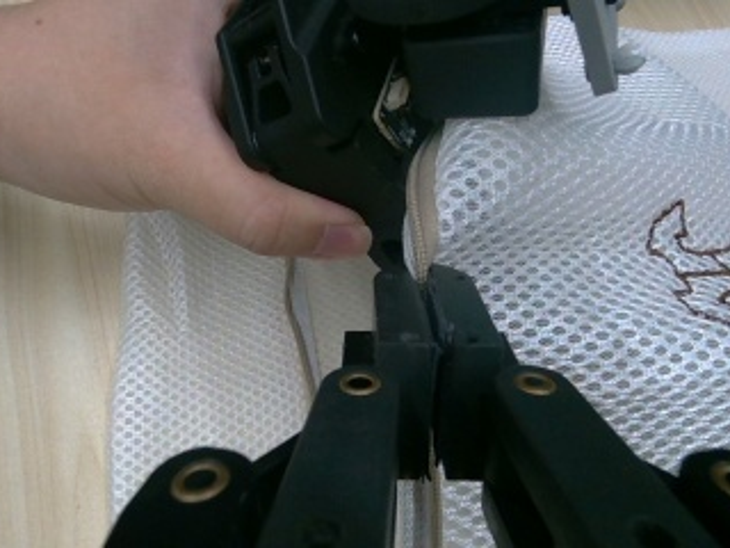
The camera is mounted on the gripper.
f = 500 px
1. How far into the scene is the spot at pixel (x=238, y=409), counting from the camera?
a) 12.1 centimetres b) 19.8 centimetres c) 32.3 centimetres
b
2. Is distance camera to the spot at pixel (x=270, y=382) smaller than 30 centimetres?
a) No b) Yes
b
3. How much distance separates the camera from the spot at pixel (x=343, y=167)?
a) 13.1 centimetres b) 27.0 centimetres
a
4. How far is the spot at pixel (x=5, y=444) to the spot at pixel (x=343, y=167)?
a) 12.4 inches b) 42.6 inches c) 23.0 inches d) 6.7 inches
d
